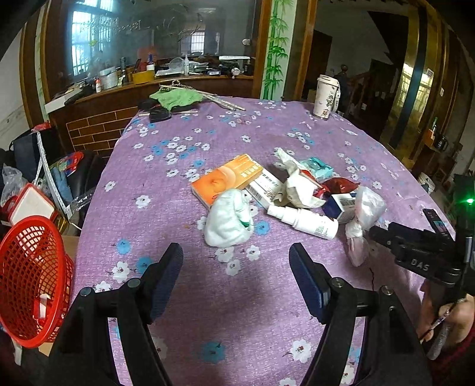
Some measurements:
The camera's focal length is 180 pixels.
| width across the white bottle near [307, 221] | 28 mm. |
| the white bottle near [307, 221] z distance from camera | 223 mm. |
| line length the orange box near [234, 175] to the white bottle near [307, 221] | 121 mm. |
